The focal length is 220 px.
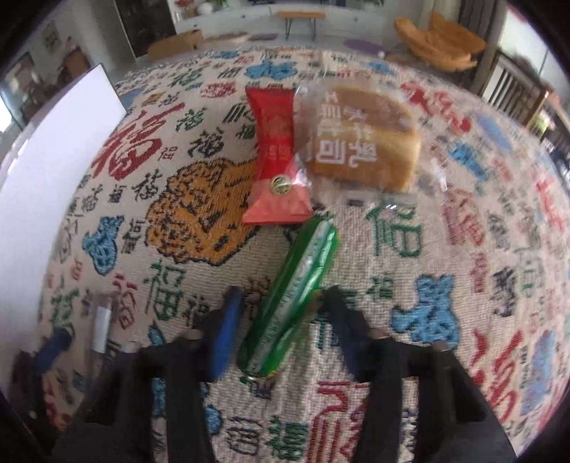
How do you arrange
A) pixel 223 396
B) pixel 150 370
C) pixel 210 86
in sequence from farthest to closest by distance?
pixel 210 86, pixel 223 396, pixel 150 370

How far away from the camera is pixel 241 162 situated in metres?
0.168

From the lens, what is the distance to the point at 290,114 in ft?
0.486

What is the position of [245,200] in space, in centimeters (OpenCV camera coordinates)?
(-2.6, -2.5, 15.3)

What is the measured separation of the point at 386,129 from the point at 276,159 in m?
0.073

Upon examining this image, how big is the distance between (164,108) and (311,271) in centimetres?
26.6

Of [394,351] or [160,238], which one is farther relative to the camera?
[160,238]

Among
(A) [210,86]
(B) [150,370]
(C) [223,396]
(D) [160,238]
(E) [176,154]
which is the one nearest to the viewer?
(B) [150,370]

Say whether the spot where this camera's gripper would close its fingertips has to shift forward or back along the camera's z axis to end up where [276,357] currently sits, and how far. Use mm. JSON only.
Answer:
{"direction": "back", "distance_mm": 33}

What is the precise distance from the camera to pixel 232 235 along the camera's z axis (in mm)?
142

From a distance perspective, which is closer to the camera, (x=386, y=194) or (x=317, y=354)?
(x=317, y=354)

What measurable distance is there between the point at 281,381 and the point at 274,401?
0.014 meters

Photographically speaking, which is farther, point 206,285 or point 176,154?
point 176,154

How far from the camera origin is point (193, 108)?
8.21 inches

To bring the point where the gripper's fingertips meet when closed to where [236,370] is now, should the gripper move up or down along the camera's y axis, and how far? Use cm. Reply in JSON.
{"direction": "down", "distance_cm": 4.1}

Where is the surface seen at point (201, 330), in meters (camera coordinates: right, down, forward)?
(-0.033, 0.039, 0.080)

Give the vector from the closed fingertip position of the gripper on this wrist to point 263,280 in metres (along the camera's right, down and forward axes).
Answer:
(-0.012, -0.010, 0.000)

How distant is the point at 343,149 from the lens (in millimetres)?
113

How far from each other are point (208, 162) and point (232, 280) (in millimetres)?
103

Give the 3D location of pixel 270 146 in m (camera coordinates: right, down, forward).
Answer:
(-0.008, -0.058, 0.137)

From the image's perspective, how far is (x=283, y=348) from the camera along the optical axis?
0.099 metres

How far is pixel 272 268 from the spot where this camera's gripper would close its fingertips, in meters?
0.019

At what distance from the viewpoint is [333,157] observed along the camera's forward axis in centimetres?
11.4

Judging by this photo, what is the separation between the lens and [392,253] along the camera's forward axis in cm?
13.1

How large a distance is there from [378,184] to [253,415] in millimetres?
159

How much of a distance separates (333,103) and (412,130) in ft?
0.187

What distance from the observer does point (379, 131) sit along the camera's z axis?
0.376 feet
